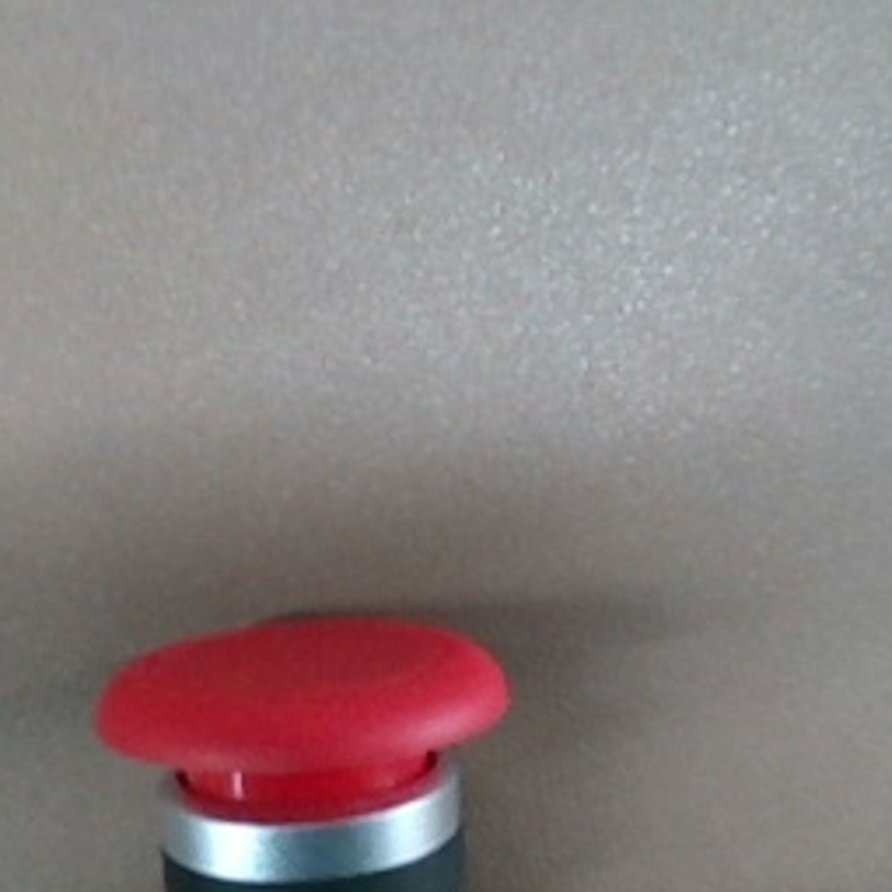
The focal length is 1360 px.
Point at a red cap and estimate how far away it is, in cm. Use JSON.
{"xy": [323, 718], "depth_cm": 12.2}
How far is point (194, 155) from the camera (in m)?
0.140
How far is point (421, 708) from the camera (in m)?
0.124
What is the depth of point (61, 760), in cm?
14.9
